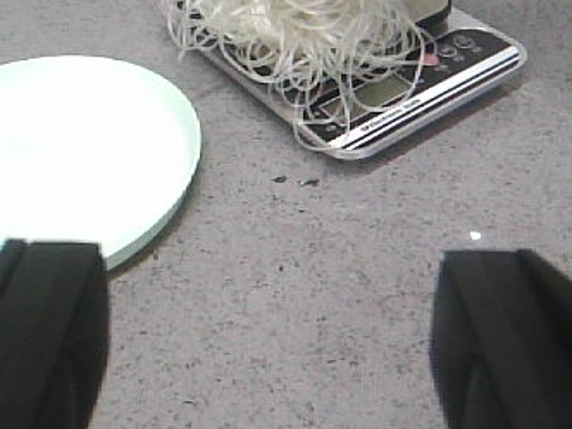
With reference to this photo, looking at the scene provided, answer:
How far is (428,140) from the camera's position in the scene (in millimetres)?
468

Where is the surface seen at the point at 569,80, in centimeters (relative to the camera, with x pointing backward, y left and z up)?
(-50.1, -16.9, 8.0)

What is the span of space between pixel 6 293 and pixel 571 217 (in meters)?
0.366

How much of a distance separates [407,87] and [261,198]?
10.7 centimetres

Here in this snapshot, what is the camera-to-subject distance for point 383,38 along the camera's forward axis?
0.469 m

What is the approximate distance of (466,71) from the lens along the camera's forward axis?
1.568ft

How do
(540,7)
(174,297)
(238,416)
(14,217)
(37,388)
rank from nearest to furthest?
1. (37,388)
2. (238,416)
3. (174,297)
4. (14,217)
5. (540,7)

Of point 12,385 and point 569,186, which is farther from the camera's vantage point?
point 569,186

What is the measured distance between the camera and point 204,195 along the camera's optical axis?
1.459ft

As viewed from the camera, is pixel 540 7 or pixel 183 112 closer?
pixel 183 112

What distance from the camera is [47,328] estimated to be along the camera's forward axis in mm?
95

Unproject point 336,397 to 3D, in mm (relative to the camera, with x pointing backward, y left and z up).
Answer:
(-360, -21, -74)

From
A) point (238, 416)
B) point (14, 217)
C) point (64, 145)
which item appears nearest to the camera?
point (238, 416)

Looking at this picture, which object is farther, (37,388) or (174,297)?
(174,297)

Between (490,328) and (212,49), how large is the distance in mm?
428

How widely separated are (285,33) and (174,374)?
0.649 feet

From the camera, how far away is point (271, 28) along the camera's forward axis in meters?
0.461

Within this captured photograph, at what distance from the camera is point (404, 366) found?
0.368m

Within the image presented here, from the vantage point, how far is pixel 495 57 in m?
0.486

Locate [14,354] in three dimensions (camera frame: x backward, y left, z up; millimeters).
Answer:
(-91, 28, -14)

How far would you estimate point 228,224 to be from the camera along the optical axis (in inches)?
16.90

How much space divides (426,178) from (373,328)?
0.101m
